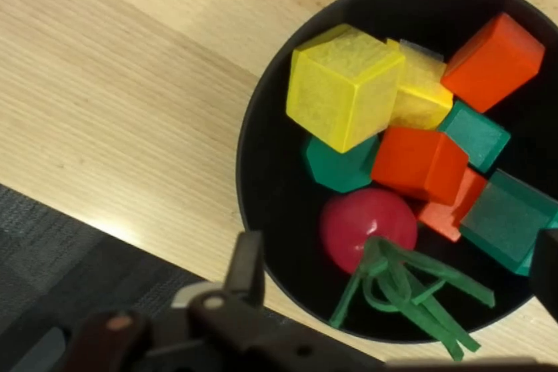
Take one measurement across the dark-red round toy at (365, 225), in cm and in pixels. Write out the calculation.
Physical size ≈ 5.1 cm
Opposite edges: (322, 243), (411, 208)
Size in the image = √((411 - 322)² + (243 - 208)²) = 96 px
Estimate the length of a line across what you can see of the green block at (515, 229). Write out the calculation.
Physical size ≈ 3.9 cm
Opposite edges: (496, 260), (541, 191)
Size in the image = √((541 - 496)² + (260 - 191)²) = 82 px
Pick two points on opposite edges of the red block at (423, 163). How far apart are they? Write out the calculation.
Physical size ≈ 4.2 cm
Opposite edges: (379, 149), (462, 176)
Size in the image = √((462 - 379)² + (176 - 149)²) = 87 px
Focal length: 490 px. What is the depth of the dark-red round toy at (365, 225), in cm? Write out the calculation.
Distance = focal length · physical size / size in the image = 490 · 5.1 / 96 = 26.0 cm
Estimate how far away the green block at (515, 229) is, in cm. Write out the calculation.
Distance = focal length · physical size / size in the image = 490 · 3.9 / 82 = 23.3 cm
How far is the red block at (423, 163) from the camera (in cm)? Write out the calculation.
Distance = focal length · physical size / size in the image = 490 · 4.2 / 87 = 23.7 cm
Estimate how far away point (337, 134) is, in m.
0.214
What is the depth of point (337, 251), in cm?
26.3
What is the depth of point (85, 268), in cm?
113.4
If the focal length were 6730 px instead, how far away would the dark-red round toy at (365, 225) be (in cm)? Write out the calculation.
Distance = focal length · physical size / size in the image = 6730 · 5.1 / 96 = 357.5 cm
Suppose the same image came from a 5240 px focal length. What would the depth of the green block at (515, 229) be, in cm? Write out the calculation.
Distance = focal length · physical size / size in the image = 5240 · 3.9 / 82 = 249.2 cm
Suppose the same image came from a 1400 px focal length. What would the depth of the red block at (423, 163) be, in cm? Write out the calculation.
Distance = focal length · physical size / size in the image = 1400 · 4.2 / 87 = 67.6 cm
